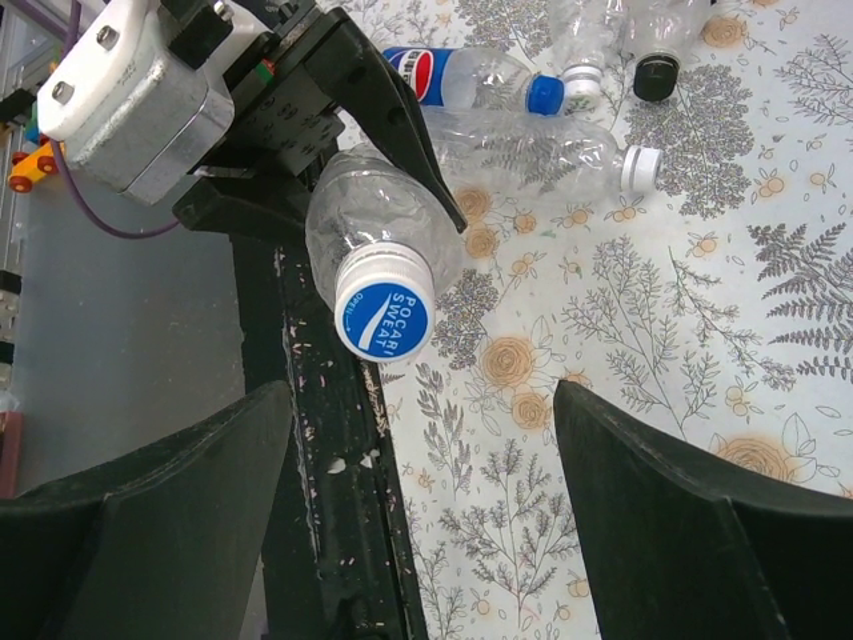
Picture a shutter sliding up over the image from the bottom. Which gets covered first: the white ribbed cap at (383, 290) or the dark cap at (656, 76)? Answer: the white ribbed cap
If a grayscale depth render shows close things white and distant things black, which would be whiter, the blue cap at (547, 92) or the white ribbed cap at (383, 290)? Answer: the white ribbed cap
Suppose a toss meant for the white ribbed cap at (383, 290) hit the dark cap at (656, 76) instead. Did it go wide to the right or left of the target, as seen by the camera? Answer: right
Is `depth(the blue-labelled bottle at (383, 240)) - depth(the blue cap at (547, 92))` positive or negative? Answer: negative
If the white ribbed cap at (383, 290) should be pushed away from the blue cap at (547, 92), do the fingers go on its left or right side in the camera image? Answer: right
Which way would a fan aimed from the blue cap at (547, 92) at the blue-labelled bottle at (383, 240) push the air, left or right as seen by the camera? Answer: left
